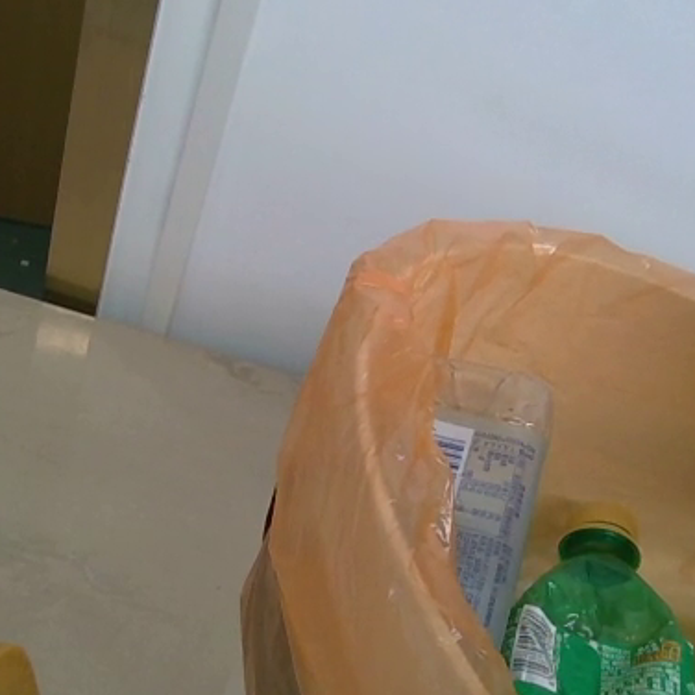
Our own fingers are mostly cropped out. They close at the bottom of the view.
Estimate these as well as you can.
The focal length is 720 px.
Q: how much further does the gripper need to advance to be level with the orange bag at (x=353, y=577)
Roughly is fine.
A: 3 cm
